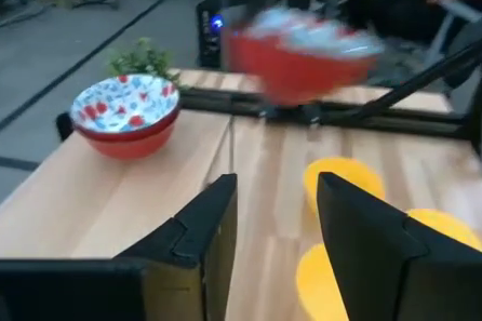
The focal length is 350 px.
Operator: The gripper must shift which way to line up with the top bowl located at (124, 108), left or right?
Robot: Left, no doubt.
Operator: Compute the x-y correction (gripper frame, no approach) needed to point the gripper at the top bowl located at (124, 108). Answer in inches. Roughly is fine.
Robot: Go 7 inches to the left and 3 inches down.
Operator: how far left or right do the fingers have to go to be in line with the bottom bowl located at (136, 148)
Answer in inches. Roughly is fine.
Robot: Just about 5 inches to the left.
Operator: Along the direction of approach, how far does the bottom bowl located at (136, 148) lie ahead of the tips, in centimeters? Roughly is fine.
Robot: Looks like 24 centimeters.
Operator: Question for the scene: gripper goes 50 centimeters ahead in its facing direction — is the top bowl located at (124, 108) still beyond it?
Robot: no
